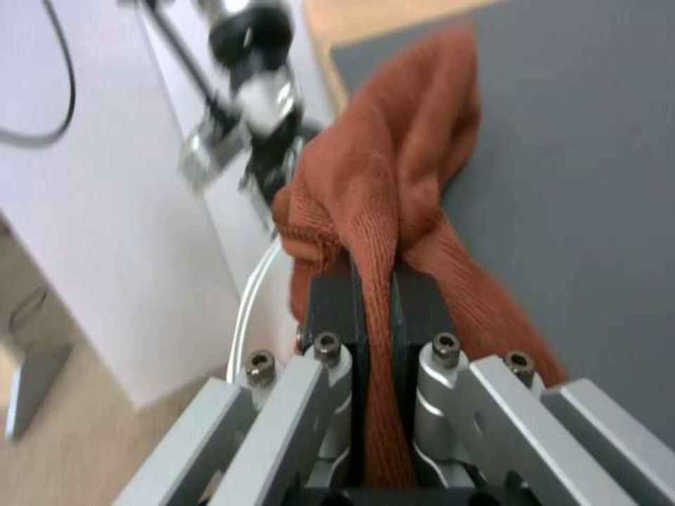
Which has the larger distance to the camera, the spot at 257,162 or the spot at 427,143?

Checking the spot at 257,162 against the spot at 427,143, the farther from the camera turns out to be the spot at 257,162.

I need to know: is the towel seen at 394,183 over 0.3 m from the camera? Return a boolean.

false

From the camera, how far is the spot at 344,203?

The spot at 344,203 appears at a camera distance of 0.13 m.

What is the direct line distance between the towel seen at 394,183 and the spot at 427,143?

The Euclidean distance from the towel seen at 394,183 to the spot at 427,143 measures 0.03 m.

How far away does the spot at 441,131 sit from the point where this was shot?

The spot at 441,131 is at a depth of 0.15 m.

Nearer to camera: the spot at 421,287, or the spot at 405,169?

Between the spot at 421,287 and the spot at 405,169, the one closer to the camera is the spot at 421,287.

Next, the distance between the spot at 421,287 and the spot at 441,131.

The segment joining the spot at 421,287 and the spot at 441,131 has a length of 0.07 m.

